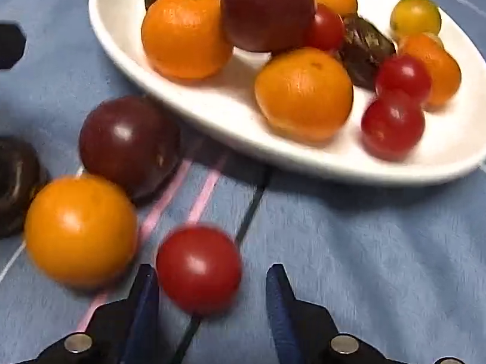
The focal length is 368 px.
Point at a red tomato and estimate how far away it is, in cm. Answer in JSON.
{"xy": [199, 267], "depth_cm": 10.7}
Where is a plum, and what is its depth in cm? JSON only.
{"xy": [126, 146], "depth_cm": 11.9}
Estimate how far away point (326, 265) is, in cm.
13.1
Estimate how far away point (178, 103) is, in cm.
12.5
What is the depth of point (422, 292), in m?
0.128
